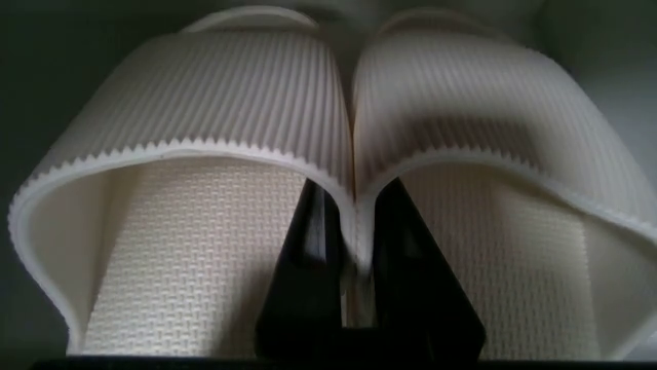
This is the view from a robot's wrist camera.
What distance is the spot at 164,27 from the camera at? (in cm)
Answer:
21.9 centimetres.
